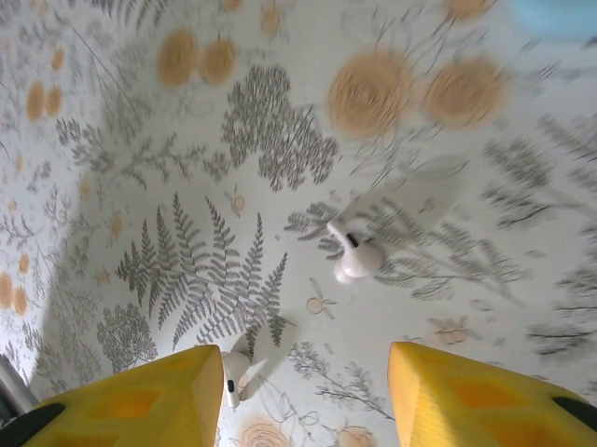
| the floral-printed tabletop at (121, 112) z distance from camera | 279 millimeters |
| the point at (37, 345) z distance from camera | 345 millimeters |
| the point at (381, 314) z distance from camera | 163 millimeters |
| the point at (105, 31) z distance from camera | 295 millimeters |
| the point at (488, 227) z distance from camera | 141 millimeters |
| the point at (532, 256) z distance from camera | 133 millimeters |
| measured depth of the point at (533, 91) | 134 millimeters |
